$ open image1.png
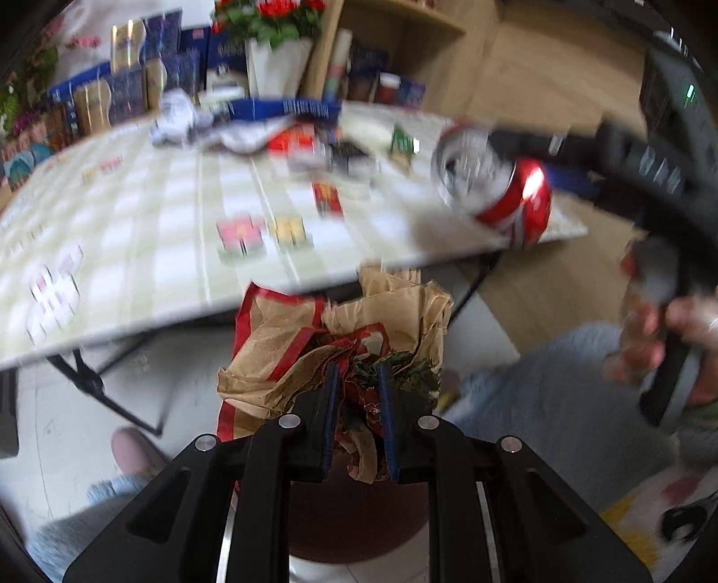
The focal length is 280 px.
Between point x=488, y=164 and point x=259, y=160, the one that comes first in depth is point x=488, y=164.
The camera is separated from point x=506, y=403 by 34.8 centimetres.
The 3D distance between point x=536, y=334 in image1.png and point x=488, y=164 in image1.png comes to 85.4 centimetres.
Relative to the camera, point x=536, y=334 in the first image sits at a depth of 77.5 centimetres.
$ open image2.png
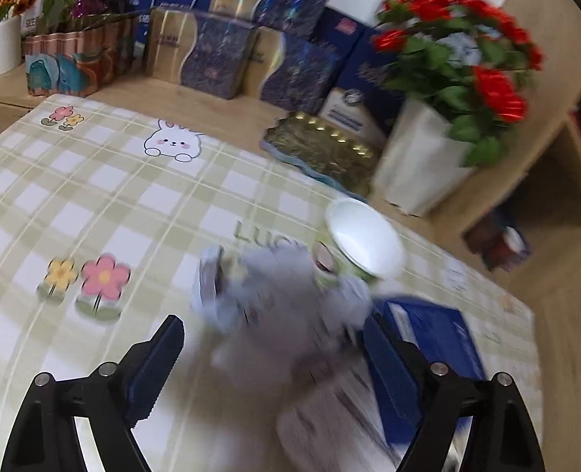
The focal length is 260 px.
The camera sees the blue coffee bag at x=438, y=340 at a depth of 18.7 centimetres.
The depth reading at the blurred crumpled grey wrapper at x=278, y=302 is 14.7 centimetres.
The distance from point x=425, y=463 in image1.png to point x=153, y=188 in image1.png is 34.6 centimetres.
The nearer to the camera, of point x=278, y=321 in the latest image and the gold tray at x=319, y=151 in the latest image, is point x=278, y=321 in the latest image.
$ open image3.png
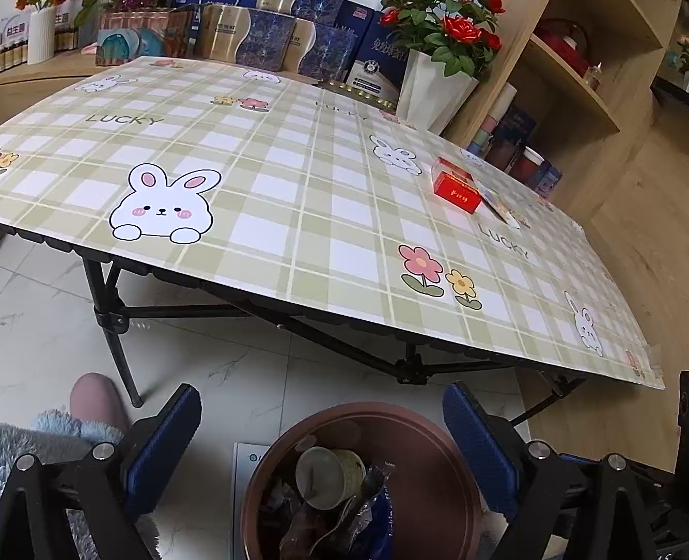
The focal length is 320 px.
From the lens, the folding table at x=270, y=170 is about 26.6 centimetres away.
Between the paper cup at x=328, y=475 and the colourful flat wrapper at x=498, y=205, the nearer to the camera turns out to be the paper cup.
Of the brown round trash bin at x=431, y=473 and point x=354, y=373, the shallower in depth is the brown round trash bin at x=431, y=473.
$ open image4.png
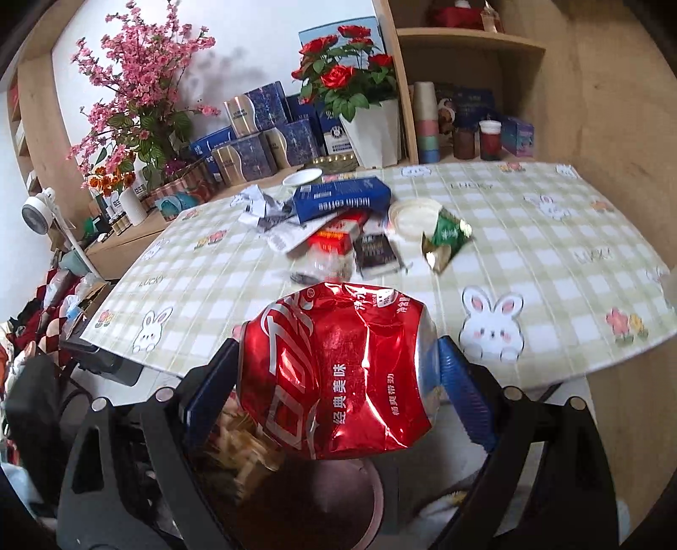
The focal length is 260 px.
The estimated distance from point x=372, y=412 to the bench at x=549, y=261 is 33.4 centimetres.
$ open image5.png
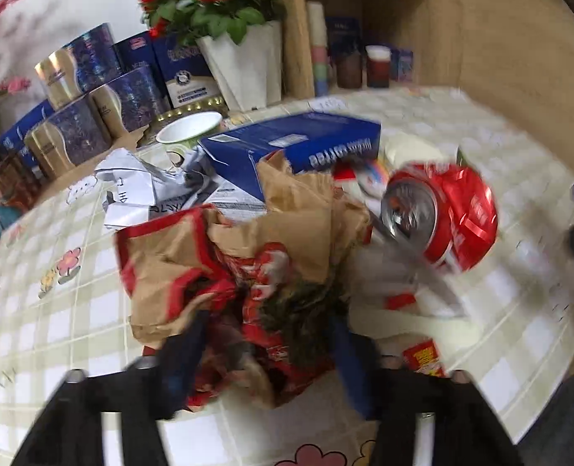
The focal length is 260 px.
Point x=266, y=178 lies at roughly 13.4 centimetres from the camera.
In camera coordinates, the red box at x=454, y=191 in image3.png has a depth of 36.5 centimetres.
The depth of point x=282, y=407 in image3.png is 62.4 centimetres.
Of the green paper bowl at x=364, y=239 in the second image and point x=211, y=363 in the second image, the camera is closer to point x=211, y=363 in the second image.
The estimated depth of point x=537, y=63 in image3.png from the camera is 62.3 centimetres.
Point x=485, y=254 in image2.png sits 52.6 centimetres from the camera.
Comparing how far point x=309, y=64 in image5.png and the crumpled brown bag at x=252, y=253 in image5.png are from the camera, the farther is point x=309, y=64 in image5.png.
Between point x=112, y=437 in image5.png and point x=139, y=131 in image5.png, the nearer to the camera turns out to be point x=112, y=437 in image5.png.
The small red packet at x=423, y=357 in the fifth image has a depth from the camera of 12.8 centimetres.
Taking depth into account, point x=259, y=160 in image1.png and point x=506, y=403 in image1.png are 48.2 centimetres apart.
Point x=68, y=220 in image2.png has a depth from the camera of 16.8 centimetres.
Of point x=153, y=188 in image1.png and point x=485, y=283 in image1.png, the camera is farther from point x=485, y=283 in image1.png.
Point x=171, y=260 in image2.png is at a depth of 19.5 centimetres.
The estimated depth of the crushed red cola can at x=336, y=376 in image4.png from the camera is 10.7 centimetres.
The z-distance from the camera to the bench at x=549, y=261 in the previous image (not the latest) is 27.1 centimetres.
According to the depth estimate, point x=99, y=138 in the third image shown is 21.4 centimetres from the camera.
